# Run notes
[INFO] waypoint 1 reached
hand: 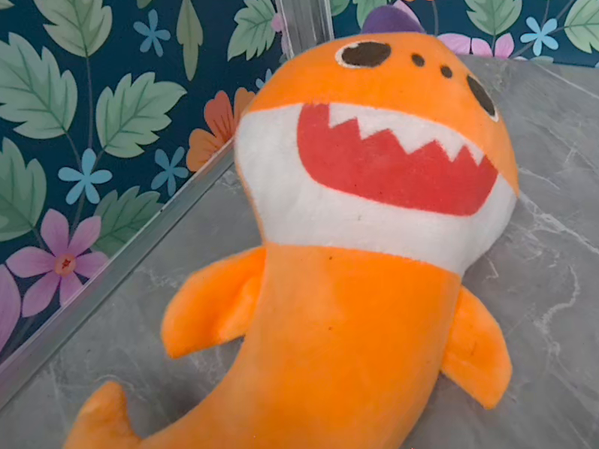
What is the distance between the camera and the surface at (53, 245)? 33.6 cm
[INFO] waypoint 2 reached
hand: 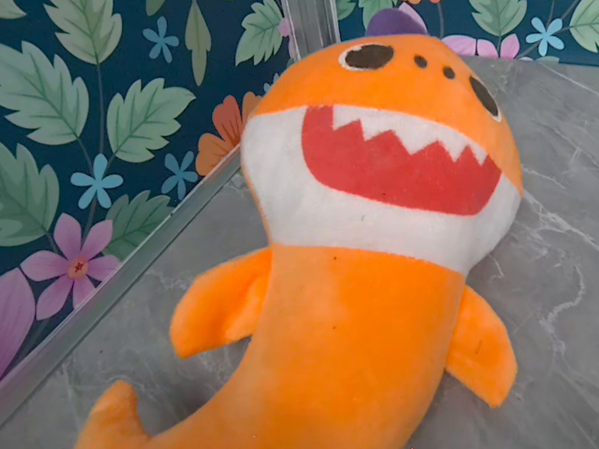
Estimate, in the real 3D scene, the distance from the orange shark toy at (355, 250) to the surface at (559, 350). 10.2 cm
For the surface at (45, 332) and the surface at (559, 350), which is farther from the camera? The surface at (45, 332)
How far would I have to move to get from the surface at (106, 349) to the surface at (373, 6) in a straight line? 34.4 cm
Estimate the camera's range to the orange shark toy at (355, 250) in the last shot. 18.0 cm
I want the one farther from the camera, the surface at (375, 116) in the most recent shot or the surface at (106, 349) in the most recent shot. The surface at (106, 349) in the most recent shot
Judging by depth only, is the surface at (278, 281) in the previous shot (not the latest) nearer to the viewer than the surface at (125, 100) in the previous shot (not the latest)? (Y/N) Y
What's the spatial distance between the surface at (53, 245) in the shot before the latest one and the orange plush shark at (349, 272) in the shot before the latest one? 21.8 cm
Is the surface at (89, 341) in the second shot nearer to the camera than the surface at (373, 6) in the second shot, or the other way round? The surface at (89, 341) in the second shot
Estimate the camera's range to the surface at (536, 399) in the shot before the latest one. 18.8 cm
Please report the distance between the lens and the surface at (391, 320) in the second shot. 17.3 cm
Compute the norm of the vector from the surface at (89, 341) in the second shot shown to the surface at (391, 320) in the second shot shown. 17.3 cm
